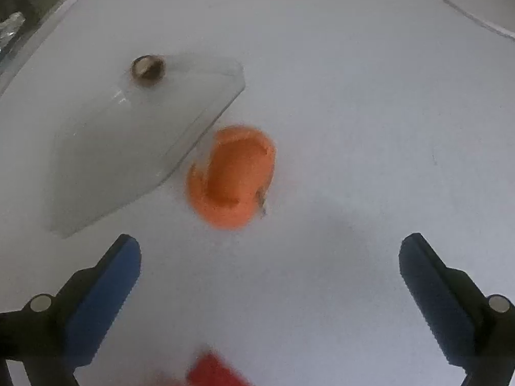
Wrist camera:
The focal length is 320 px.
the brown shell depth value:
8 inches
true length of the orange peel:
2 inches
